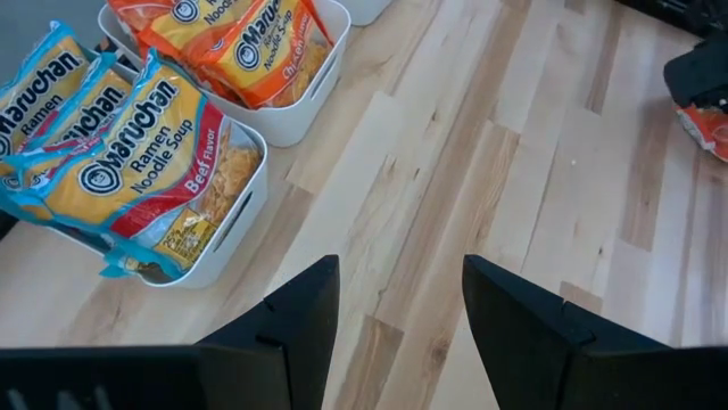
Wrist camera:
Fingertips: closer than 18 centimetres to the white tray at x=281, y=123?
no
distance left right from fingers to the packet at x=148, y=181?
16.1 centimetres left
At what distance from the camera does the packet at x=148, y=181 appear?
25.2 centimetres
